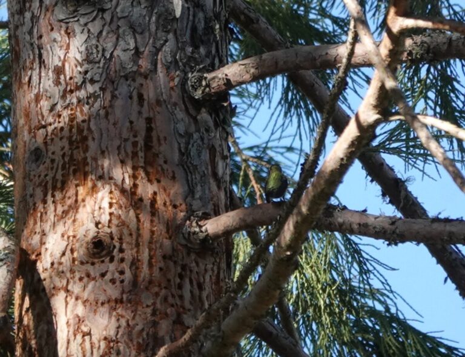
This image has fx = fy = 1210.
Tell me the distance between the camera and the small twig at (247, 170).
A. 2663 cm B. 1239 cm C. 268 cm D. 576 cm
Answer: C
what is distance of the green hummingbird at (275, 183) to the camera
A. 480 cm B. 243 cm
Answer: B
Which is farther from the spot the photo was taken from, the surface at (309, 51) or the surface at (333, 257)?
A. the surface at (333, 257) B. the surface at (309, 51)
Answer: A
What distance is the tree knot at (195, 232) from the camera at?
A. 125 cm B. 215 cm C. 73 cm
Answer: B
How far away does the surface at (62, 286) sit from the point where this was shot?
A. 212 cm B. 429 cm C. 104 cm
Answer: A
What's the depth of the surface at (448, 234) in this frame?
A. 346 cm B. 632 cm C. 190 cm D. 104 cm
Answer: C
